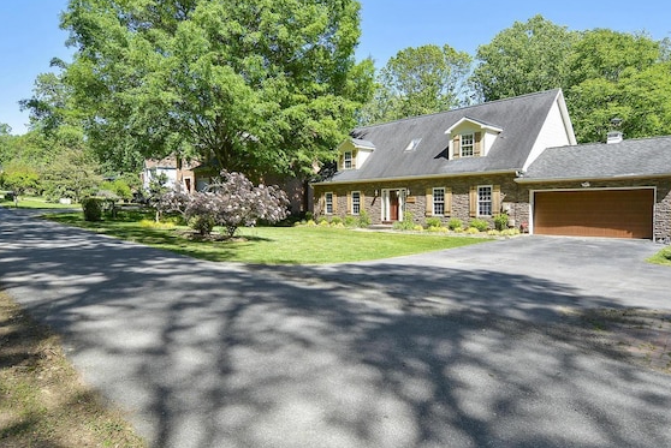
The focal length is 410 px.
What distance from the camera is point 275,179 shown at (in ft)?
105

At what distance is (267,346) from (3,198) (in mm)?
50443

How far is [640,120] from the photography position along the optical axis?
29761 millimetres

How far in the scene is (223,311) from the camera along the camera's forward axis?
18.9 feet

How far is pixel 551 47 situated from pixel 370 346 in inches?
1613

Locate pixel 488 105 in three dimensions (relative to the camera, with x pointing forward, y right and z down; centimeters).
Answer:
(2499, 931, -722)

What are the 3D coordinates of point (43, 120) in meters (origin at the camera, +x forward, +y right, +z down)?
(33.03, -23.40, -8.29)

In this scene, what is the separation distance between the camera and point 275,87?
21.8 metres

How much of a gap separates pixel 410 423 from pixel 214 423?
1462 mm

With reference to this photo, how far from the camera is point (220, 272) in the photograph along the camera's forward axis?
8.83 m

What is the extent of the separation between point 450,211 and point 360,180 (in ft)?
20.9

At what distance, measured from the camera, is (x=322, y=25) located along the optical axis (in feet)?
71.8

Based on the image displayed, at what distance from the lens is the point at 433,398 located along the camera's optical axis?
351 centimetres

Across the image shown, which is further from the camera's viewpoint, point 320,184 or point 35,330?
point 320,184

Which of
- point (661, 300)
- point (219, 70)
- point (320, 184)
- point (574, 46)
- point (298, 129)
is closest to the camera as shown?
point (661, 300)

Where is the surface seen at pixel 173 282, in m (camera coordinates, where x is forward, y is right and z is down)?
(7.41, -2.92, 1.07)

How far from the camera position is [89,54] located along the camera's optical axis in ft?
80.4

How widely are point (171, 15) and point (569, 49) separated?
34.4m

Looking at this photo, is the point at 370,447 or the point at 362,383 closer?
the point at 370,447

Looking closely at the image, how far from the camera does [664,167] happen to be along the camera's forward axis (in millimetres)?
16831

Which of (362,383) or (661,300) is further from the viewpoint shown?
(661,300)

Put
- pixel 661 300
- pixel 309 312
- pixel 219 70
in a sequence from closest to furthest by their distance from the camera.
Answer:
1. pixel 309 312
2. pixel 661 300
3. pixel 219 70

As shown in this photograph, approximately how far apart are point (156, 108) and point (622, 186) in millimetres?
21600
